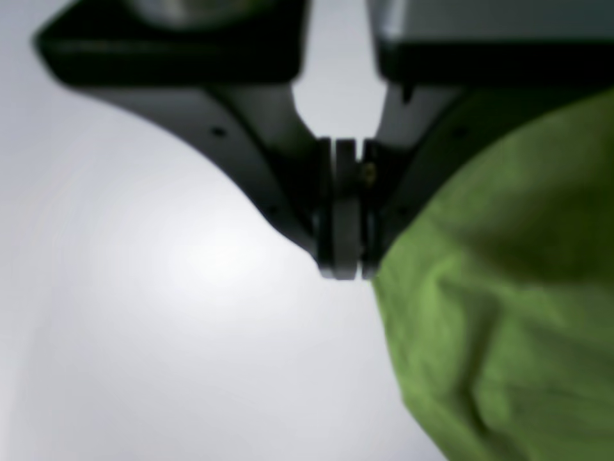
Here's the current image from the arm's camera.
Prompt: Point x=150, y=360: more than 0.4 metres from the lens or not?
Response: No

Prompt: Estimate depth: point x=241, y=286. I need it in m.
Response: Approx. 0.220 metres

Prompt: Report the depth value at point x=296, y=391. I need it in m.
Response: Approx. 0.206 metres

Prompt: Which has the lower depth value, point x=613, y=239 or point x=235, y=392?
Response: Point x=613, y=239

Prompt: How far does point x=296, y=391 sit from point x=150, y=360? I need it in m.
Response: Approx. 0.101 metres

